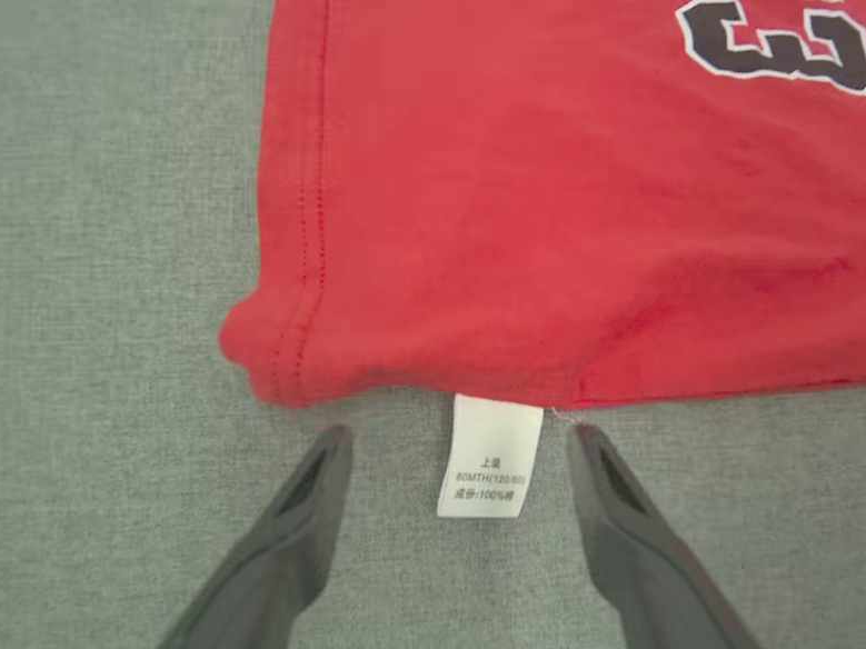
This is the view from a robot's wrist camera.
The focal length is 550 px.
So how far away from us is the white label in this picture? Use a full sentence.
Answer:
The z-distance from the camera to the white label is 14.9 centimeters.
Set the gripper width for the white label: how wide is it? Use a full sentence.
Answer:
Width-wise, the white label comes in at 2.4 centimeters.
